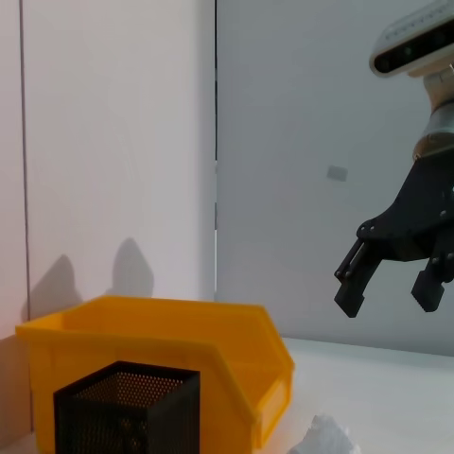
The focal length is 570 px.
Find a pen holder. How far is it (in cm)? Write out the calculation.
Location: (129, 408)
Edges: (54, 408), (199, 408)
Size in pixels = 199 - 54 = 145 px
True size ≈ 9.7 cm
Depth = focal length × true size / size in pixels = 570 × 9.7 / 145 = 38.1 cm
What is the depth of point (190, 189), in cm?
86.9
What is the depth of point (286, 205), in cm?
92.4
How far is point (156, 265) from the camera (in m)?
0.786
